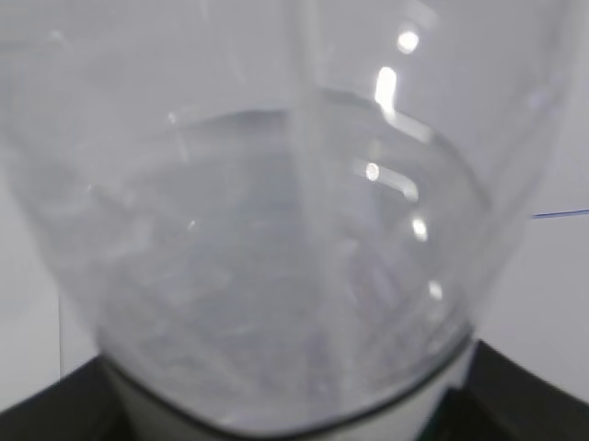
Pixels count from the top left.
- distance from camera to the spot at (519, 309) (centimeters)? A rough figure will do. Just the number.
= 26
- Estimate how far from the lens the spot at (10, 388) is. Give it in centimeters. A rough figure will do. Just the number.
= 38
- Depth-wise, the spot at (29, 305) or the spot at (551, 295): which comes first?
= spot at (551, 295)
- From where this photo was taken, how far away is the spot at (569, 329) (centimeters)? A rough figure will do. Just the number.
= 25
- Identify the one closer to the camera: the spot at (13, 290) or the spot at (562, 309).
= spot at (562, 309)
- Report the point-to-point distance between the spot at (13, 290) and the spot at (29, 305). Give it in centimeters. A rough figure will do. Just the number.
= 2
